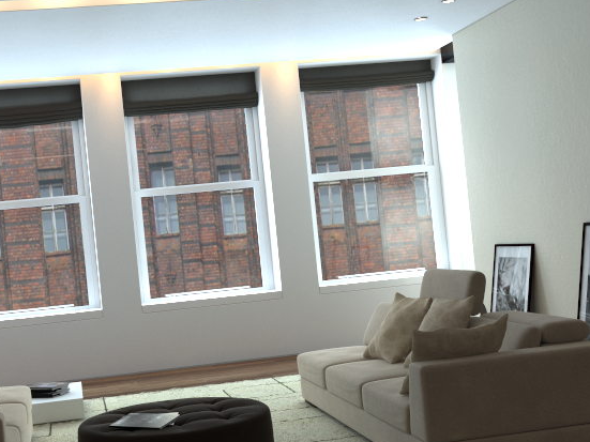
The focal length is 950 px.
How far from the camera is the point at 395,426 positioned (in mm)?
4994

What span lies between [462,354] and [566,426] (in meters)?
0.61

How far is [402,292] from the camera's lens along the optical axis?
33.1 feet

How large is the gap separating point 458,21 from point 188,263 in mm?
3615

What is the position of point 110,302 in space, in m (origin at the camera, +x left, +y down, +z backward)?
(1.84, 0.81, -9.36)

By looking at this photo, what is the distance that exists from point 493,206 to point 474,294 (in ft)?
10.3

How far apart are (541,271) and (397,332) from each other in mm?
2308

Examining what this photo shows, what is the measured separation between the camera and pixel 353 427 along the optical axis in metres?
5.78

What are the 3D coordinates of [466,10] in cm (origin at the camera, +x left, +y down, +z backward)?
(-144, -178, -819)

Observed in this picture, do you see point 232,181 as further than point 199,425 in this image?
Yes

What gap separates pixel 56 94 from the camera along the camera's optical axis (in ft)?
31.4

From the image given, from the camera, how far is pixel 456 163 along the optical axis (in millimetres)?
10272

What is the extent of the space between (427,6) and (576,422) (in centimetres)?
417

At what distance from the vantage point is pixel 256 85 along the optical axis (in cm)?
1005

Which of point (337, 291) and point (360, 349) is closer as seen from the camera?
point (360, 349)

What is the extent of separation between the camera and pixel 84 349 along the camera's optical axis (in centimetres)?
929

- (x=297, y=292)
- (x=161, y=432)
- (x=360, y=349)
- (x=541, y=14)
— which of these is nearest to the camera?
(x=161, y=432)

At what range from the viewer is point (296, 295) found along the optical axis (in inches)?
386

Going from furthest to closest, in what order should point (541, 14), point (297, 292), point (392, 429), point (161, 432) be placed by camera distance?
point (297, 292), point (541, 14), point (392, 429), point (161, 432)

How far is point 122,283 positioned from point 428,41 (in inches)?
152

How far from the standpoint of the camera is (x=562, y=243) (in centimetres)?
762

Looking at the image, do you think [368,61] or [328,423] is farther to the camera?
[368,61]

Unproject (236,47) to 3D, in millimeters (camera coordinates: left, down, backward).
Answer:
(540, -1584, -8668)
